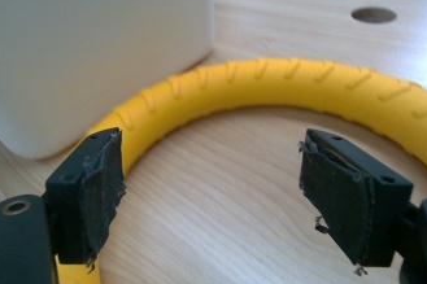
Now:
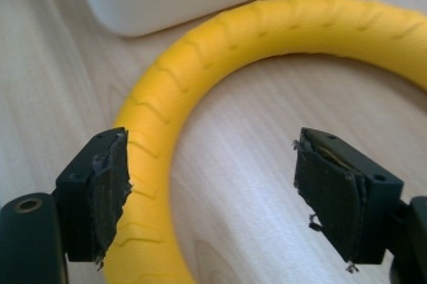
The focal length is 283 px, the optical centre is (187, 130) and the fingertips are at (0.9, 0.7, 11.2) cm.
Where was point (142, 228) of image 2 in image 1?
out of view
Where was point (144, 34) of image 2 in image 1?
[57, 151]
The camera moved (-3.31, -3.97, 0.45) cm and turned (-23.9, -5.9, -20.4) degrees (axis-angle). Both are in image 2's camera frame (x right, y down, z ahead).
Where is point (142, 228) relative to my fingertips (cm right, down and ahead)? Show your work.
Same point in image 1: out of view, so can't triangulate
Estimated depth ≈ 14.3 cm
Right of the camera = (x − centre x) × depth ÷ focal length = (142 − 187) × 14.3 ÷ 283 = -2.3 cm
Down from the camera = (y − centre y) × depth ÷ focal length = (228 − 130) × 14.3 ÷ 283 = 5.0 cm
Offset = (right, down, depth) − fingertips = (-2.3, 5.0, 14.3) − (0.9, 0.7, 11.2) = (-3.2, 4.3, 3.1) cm
Between the fingers? no
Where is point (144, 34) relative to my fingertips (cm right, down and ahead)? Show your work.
Same point in image 1: (57, 151)
Lens distortion: small
With the camera's turn undone = (57, 151) rotated by (23.9, 5.9, 20.4) degrees = (103, -12)
Disparity in y = -12 − 34 = -46 px
Pixels from centre = -12 − 130 = -142 px
Depth = (focal length × move down − pixels from centre × move ahead) ÷ disparity = (283 × (-3.97) − (-142) × 0.45) ÷ (-46) = (-1123.51 − (-63.9)) ÷ (-46) = -1059.61 ÷ (-46) = 23.0 cm
Right of the camera = (x − centre x) × depth ÷ focal length = (144 − 187) × 23.0 ÷ 283 = -3.5 cm
Down from the camera = (y − centre y) × depth ÷ focal length = (34 − 130) × 23.0 ÷ 283 = -7.8 cm
Offset = (right, down, depth) − fingertips = (-3.5, -7.8, 23.0) − (0.9, 0.7, 11.2) = (-4.4, -8.5, 11.8) cm
Between the fingers? no
